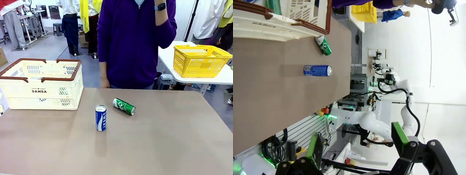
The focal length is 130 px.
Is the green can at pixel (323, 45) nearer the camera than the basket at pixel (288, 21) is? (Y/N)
N

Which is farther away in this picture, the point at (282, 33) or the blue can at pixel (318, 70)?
blue can at pixel (318, 70)

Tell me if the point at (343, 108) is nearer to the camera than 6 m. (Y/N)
Y

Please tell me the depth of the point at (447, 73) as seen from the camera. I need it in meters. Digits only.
3.36

